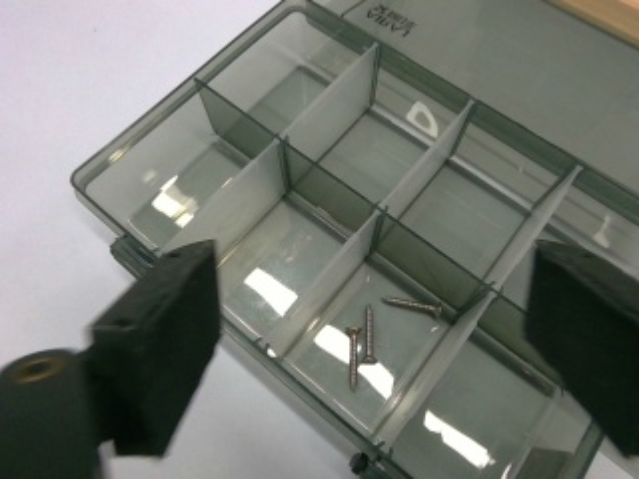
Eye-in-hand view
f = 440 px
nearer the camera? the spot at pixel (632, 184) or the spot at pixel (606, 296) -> The spot at pixel (606, 296).
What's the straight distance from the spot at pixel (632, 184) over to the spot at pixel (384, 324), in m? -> 0.136 metres.
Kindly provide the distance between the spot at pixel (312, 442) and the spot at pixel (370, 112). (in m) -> 0.153 metres.
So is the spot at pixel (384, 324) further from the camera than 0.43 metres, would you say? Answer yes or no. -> No.
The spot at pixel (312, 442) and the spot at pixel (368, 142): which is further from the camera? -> The spot at pixel (368, 142).
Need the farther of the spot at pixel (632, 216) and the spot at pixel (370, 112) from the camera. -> The spot at pixel (370, 112).
